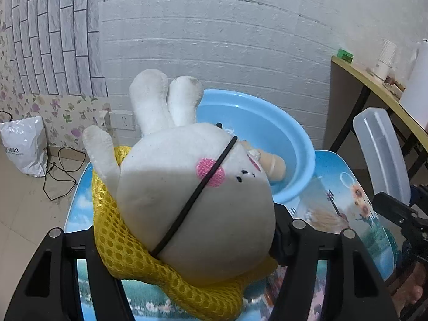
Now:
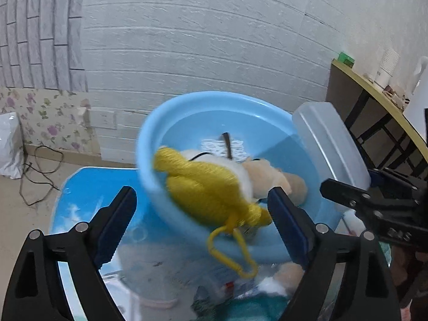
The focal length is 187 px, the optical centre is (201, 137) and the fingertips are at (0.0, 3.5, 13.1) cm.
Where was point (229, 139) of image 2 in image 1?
[222, 128]
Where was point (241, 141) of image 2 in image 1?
[232, 129]
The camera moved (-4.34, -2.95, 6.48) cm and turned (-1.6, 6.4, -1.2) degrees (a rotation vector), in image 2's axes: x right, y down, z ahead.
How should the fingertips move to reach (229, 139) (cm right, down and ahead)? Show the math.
In image 1: (222, 128)
Lens distortion: small
Without the rotation = (222, 128) rotated by (1.6, -6.4, 1.2) degrees = (201, 123)
Parallax in x = 201 - 229 = -28 px
Pixels from centre = 201 - 201 = 0 px
Depth = (focal length * move right - pixels from centre * move ahead) / parallax = (187 * (-4.34) - 0 * 6.48) / (-28) = (-811.58 - 0) / (-28) = -811.58 / (-28) = 29.0 cm
Right of the camera = (x - centre x) * depth / focal length = (229 - 201) * 29.0 / 187 = 4.3 cm
Down from the camera = (y - centre y) * depth / focal length = (139 - 137) * 29.0 / 187 = 0.3 cm
Offset = (right, down, depth) - fingertips = (4.3, 0.3, 29.0) - (0.0, 3.5, 13.1) = (4.3, -3.2, 15.9) cm
Between the fingers? no
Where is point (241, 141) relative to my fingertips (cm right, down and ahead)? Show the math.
In image 1: (232, 129)
Lens distortion: small
Without the rotation = (232, 129) rotated by (1.6, -6.4, 1.2) degrees = (211, 124)
Parallax in x = 211 - 241 = -30 px
Pixels from centre = 211 - 201 = 10 px
Depth = (focal length * move right - pixels from centre * move ahead) / parallax = (187 * (-4.34) - 10 * 6.48) / (-30) = (-811.58 - 64.8) / (-30) = -876.38 / (-30) = 29.2 cm
Right of the camera ~ 6.4 cm
Down from the camera ~ 0.6 cm
Offset = (right, down, depth) - fingertips = (6.4, 0.6, 29.2) - (0.0, 3.5, 13.1) = (6.4, -2.9, 16.1) cm
Between the fingers? no
